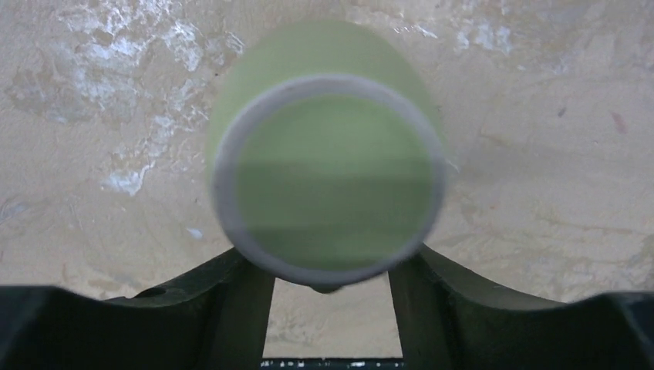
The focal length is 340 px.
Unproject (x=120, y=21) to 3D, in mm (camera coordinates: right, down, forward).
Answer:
(-97, -77, 150)

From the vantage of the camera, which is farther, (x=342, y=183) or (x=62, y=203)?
(x=62, y=203)

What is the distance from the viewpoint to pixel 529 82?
0.172 meters

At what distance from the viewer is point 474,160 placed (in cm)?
18.9

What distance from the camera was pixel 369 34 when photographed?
157 mm

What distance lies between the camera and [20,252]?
0.198 meters

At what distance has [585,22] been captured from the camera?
16.1 centimetres

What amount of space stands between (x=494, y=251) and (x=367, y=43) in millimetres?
154

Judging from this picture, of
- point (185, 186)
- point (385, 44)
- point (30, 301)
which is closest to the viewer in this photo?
point (30, 301)

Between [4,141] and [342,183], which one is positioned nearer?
[342,183]

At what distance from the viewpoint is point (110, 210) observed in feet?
0.623

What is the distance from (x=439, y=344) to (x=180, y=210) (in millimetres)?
162

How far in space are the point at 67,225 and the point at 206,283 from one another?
0.553ft

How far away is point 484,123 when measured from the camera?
18.0 centimetres

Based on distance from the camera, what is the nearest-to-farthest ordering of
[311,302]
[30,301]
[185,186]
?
1. [30,301]
2. [185,186]
3. [311,302]

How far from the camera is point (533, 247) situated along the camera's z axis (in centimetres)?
21.8

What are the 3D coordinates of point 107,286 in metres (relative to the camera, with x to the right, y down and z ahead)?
(-0.145, 0.062, 0.213)

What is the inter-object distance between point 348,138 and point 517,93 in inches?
5.69

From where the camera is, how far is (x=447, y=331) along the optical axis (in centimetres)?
7.3

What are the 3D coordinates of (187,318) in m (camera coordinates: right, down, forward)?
(-0.028, 0.024, 0.063)

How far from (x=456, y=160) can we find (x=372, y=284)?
0.320 feet

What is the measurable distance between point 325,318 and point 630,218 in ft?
0.691

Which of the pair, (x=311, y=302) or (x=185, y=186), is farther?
(x=311, y=302)
